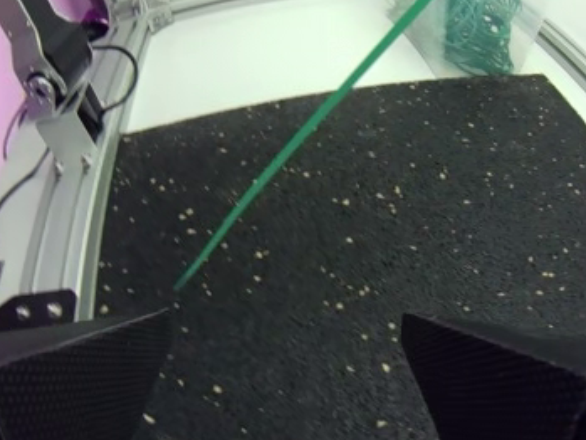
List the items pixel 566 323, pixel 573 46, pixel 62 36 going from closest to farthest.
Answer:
pixel 566 323 → pixel 62 36 → pixel 573 46

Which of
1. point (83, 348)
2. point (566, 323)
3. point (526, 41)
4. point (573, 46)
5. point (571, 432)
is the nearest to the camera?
point (571, 432)

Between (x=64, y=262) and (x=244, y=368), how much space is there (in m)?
0.195

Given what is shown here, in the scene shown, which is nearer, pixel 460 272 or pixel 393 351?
pixel 393 351

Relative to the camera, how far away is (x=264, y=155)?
0.386 meters

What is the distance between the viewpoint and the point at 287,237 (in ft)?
1.075

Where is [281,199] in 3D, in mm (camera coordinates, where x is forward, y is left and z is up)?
(353, 11, 19)

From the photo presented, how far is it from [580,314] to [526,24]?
1.170 ft

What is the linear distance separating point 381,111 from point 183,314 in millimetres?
297

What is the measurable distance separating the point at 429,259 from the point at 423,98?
0.217m

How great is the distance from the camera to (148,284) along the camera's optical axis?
1.032 ft

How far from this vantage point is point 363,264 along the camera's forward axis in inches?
12.03

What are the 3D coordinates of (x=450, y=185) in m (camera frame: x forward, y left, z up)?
(0.343, -0.151, 0.033)

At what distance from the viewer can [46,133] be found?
0.352m

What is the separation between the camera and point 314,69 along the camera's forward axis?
48.7 cm

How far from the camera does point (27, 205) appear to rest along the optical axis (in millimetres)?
408

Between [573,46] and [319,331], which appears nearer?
[319,331]

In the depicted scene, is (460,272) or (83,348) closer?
(83,348)

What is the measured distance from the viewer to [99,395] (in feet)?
0.217

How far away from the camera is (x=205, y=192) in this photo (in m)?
0.368

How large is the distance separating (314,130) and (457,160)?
0.154 m

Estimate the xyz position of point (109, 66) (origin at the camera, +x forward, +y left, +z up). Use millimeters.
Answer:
(506, 281, 237)

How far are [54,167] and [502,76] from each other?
1.914 ft
